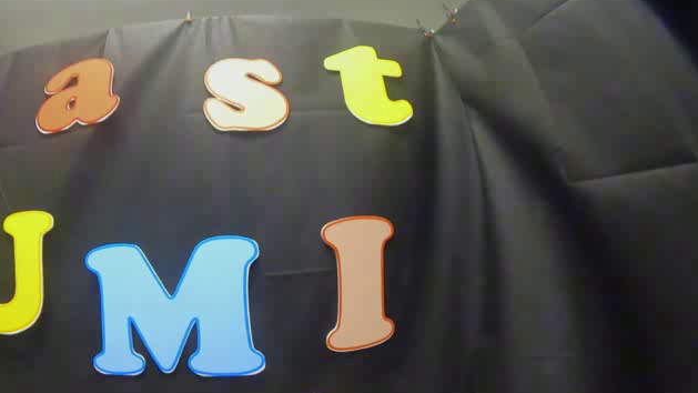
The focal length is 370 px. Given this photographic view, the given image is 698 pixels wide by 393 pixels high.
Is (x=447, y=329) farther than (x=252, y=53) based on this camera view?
No

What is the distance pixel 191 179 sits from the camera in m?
0.650

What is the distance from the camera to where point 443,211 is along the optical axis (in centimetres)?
80.5

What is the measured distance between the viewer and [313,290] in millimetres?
663

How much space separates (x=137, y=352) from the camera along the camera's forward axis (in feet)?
1.685

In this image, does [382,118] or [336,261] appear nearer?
[336,261]

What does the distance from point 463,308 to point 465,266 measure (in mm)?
101

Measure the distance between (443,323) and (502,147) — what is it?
0.485m

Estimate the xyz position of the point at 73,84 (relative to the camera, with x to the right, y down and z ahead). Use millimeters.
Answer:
(-603, -344, 627)

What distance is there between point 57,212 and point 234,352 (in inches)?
19.09

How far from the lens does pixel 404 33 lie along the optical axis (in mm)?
1037

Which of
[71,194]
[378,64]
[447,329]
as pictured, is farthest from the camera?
[378,64]

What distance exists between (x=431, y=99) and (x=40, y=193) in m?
0.985

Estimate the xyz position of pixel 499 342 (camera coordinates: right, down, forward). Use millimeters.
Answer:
(362, 322, 679)

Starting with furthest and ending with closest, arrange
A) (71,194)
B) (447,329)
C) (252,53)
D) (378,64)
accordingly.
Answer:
(378,64), (252,53), (447,329), (71,194)

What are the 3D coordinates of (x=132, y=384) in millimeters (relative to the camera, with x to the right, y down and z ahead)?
(-384, 403, 488)

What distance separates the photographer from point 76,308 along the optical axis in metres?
0.492

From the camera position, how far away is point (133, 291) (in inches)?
21.39

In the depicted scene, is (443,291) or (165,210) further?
(443,291)

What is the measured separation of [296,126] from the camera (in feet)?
2.524

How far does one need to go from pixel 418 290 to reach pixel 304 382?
0.323 m

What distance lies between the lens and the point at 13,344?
405 millimetres

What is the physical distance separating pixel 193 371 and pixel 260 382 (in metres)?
0.133
